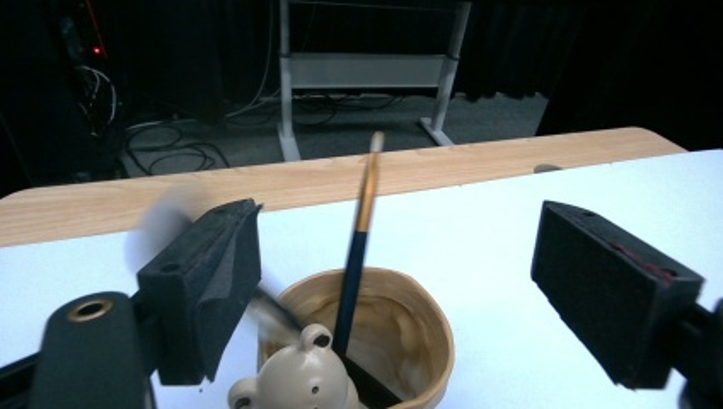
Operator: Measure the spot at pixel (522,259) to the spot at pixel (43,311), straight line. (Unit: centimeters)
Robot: 39.3 centimetres
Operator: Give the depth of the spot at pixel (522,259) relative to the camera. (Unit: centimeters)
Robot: 34.6 centimetres
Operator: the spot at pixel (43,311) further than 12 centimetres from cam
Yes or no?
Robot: yes
